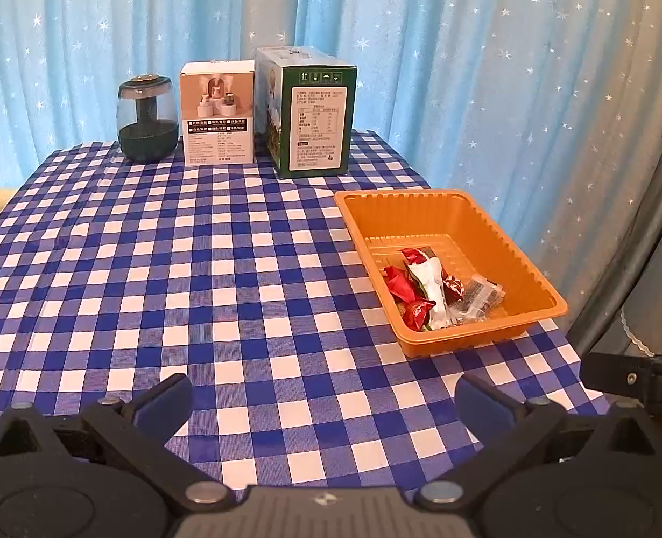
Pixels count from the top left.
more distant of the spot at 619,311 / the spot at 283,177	The spot at 619,311.
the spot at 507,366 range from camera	41 centimetres.
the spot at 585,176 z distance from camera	106 centimetres.
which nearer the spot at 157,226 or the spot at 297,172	The spot at 157,226.
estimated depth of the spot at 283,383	37 centimetres.
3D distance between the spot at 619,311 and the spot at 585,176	49 centimetres.
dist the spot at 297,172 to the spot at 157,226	26 centimetres.
